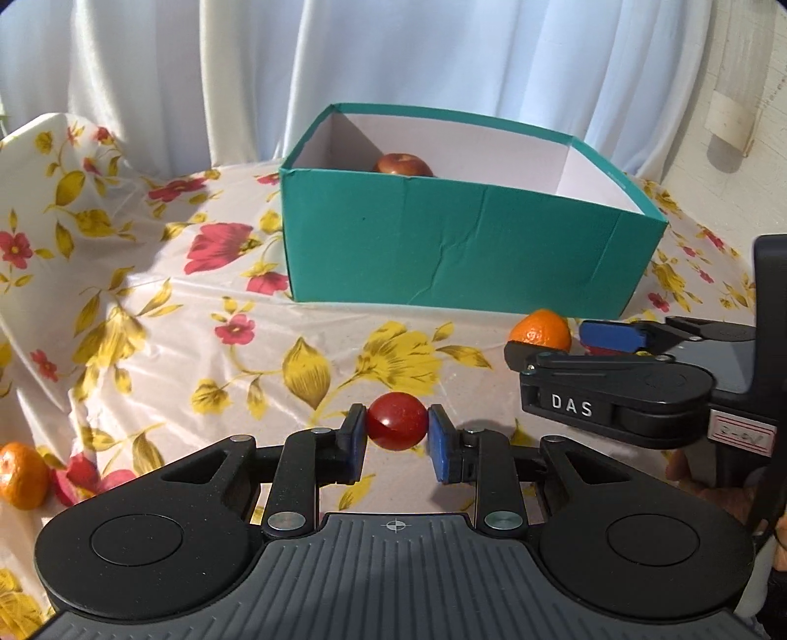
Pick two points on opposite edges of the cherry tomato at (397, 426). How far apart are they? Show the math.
Actual size: about 2.3 cm
Edge pixels: (397, 392), (397, 450)
Size in pixels = 450 - 392 = 58 px
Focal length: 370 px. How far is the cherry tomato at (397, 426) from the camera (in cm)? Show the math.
Depth = focal length * actual size / size in pixels = 370 * 2.3 / 58 = 14.7 cm
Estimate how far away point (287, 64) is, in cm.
37.6
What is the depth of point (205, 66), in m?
0.32
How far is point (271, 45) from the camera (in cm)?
35.2
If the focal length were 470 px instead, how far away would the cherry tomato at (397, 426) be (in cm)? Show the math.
Depth = focal length * actual size / size in pixels = 470 * 2.3 / 58 = 18.6 cm
